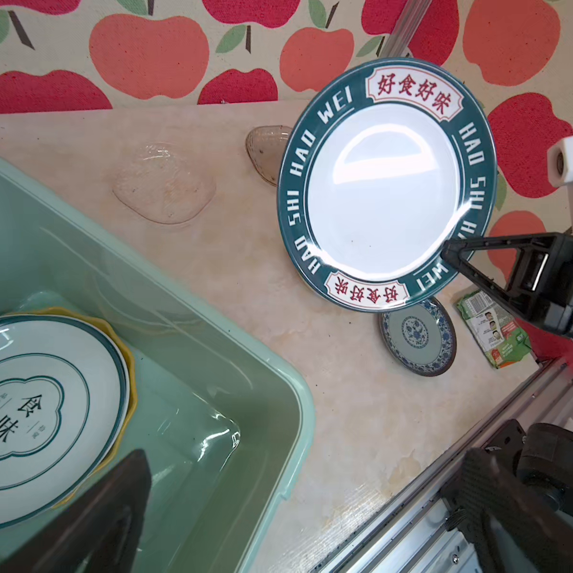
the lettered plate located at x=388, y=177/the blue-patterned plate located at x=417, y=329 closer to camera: The lettered plate.
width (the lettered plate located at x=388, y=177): 17.7cm.
